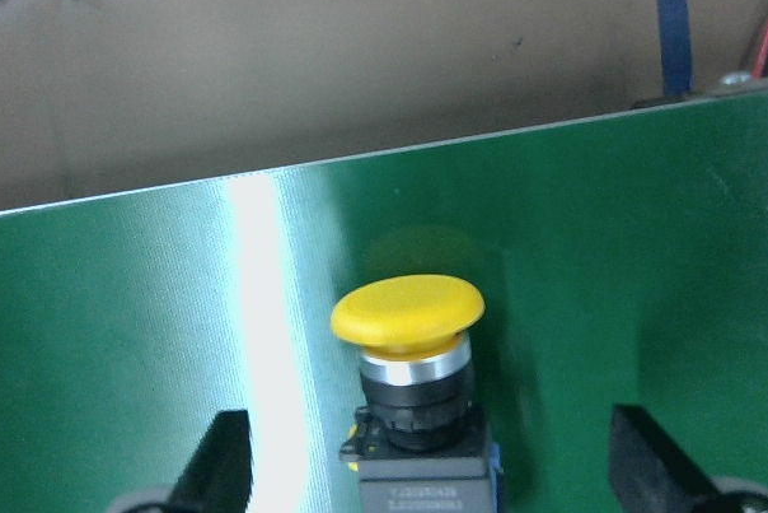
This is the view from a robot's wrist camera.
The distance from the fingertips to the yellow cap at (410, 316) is 0.034 metres.
